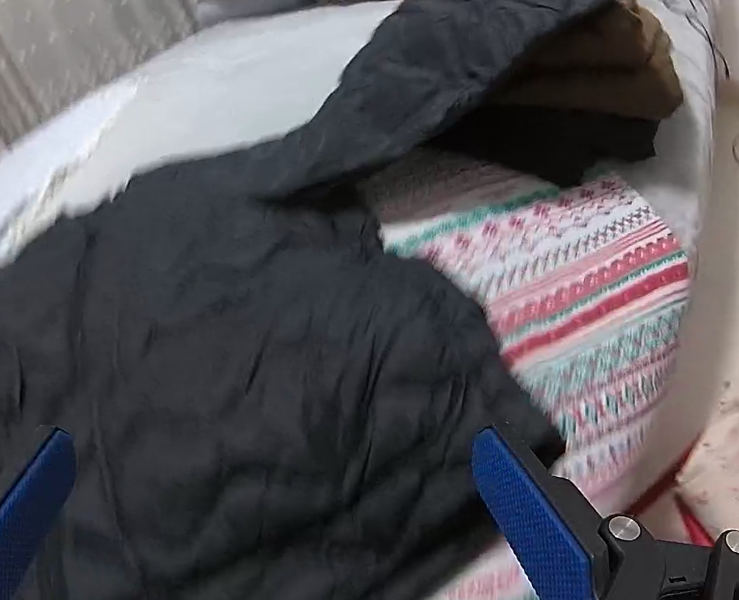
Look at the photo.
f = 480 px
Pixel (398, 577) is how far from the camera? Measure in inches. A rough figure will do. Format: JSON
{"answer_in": 9}

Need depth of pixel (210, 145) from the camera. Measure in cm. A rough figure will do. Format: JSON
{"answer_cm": 68}

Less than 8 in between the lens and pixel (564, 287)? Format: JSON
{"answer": false}

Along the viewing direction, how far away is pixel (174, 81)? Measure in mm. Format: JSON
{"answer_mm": 1019}

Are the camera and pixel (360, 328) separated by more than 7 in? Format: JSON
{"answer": true}

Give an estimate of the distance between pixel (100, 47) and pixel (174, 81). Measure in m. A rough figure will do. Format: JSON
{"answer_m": 1.67}

